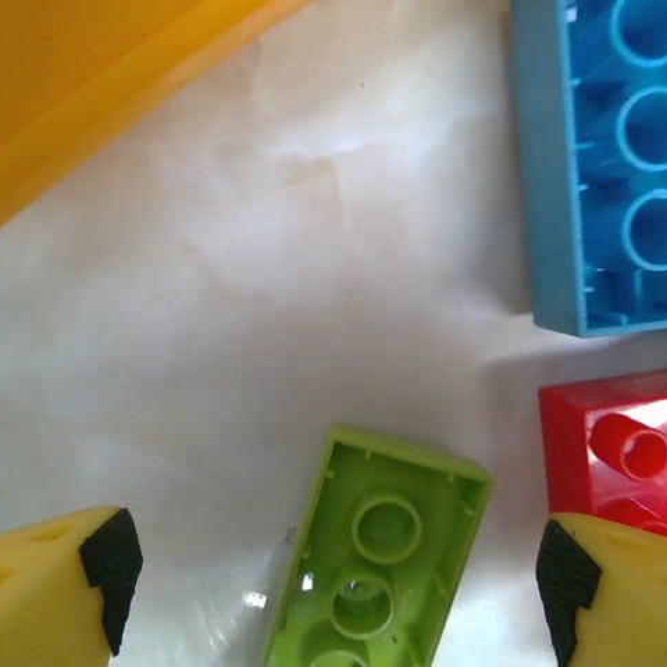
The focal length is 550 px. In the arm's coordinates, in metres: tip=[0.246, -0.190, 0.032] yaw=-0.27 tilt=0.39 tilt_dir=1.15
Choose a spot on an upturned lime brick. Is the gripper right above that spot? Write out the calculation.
Upturned lime brick: pixel (377, 550)
Spot straight below the gripper: (332, 508)
Offset right in the picture ≈ 0.008 m
Offset up in the picture ≈ -0.007 m
Picture right, in the arm's axes = (cos(yaw), sin(yaw)) = (cos(-0.27), sin(-0.27)) = (0.964, -0.267)
Picture up, in the arm's axes = (-sin(yaw), cos(yaw)) = (0.267, 0.964)
Move = offset right × picture right + offset up × picture up = 0.008 × (0.964, -0.267) + (-0.007) × (0.267, 0.964) = (0.006, -0.009) m
Target = tip + move = (0.246, -0.190) + (0.006, -0.009) = (0.252, -0.199) m
Length of the move = √(0.006² + (-0.009)²) = 0.011 m
Lined up (within 0.02 m)? 0.011 < 0.02, so yes
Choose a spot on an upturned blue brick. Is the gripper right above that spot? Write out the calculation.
Upturned blue brick: pixel (648, 152)
Spot straight below the gripper: (332, 508)
Offset right in the picture ≈ 0.051 m
Offset up in the picture ≈ 0.066 m
Picture right, in the arm's axes = (cos(yaw), sin(yaw)) = (cos(-0.27), sin(-0.27)) = (0.964, -0.267)
Picture up, in the arm's axes = (-sin(yaw), cos(yaw)) = (0.267, 0.964)
Move = offset right × picture right + offset up × picture up = 0.051 × (0.964, -0.267) + 0.066 × (0.267, 0.964) = (0.067, 0.050) m
Target = tip + move = (0.246, -0.190) + (0.067, 0.050) = (0.313, -0.140) m
Length of the move = √(0.067² + 0.050²) = 0.084 m
Lined up (within 0.02 m)? 0.084 ≥ 0.02, so no
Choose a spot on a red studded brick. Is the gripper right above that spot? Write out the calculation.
Red studded brick: pixel (659, 452)
Spot straight below the gripper: (332, 508)
Offset right in the picture ≈ 0.055 m
Offset up in the picture ≈ 0.015 m
Picture right, in the arm's axes = (cos(yaw), sin(yaw)) = (cos(-0.27), sin(-0.27)) = (0.964, -0.267)
Picture up, in the arm's axes = (-sin(yaw), cos(yaw)) = (0.267, 0.964)
Move = offset right × picture right + offset up × picture up = 0.055 × (0.964, -0.267) + 0.015 × (0.267, 0.964) = (0.057, 0.000) m
Target = tip + move = (0.246, -0.190) + (0.057, 0.000) = (0.303, -0.190) m
Length of the move = √(0.057² + 0.000²) = 0.057 m
Lined up (within 0.02 m)? 0.057 ≥ 0.02, so no
